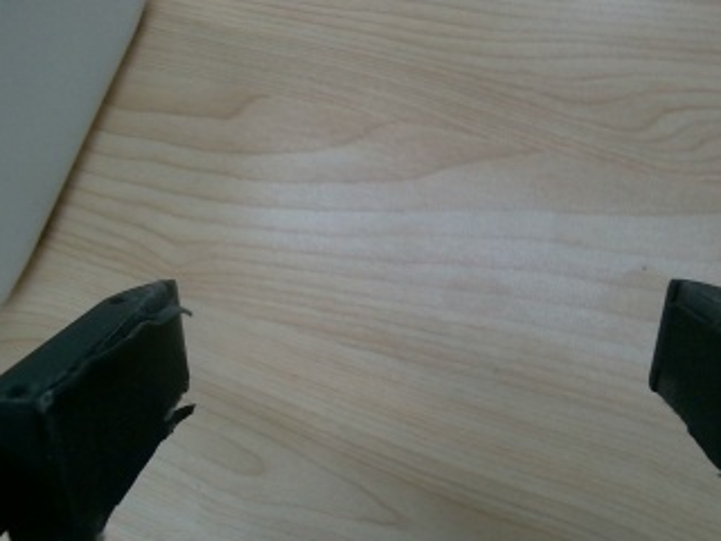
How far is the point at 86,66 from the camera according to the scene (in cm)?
19.2

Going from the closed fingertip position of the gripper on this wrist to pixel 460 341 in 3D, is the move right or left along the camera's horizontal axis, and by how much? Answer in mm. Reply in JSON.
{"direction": "right", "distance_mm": 21}

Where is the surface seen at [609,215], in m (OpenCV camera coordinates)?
(0.085, -0.019, 0.164)

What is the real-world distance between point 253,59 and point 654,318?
0.584 ft

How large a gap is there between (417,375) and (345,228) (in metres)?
0.058

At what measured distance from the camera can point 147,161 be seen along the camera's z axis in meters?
0.198

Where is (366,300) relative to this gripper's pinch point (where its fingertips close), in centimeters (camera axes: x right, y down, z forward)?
(-1.1, 0.4, 6.0)

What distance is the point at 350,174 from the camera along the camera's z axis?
0.183 m

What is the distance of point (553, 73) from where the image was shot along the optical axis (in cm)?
17.8

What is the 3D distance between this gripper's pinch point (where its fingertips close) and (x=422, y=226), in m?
0.067

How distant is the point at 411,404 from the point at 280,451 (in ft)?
0.154

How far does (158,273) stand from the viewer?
0.614 feet

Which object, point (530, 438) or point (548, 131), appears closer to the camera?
point (530, 438)

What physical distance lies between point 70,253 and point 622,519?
0.216 metres

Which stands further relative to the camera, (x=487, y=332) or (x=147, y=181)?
(x=147, y=181)

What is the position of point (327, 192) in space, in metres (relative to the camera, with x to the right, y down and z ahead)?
(-0.012, -0.029, 0.183)

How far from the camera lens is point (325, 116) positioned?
0.622 ft

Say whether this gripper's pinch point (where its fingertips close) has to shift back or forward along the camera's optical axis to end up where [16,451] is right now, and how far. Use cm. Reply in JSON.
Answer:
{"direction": "back", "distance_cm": 5.3}

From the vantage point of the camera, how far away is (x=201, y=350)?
178 mm

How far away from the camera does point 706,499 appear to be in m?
0.142

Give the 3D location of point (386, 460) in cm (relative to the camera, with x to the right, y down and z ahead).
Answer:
(0.9, 6.2, 16.0)

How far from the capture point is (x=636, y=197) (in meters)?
0.164

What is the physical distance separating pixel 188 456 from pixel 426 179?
0.129 meters

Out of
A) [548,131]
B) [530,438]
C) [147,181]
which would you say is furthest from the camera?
[147,181]

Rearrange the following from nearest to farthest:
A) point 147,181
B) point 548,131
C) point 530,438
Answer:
point 530,438 < point 548,131 < point 147,181

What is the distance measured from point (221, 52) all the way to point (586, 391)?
0.621 feet

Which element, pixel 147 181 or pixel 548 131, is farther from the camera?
pixel 147 181
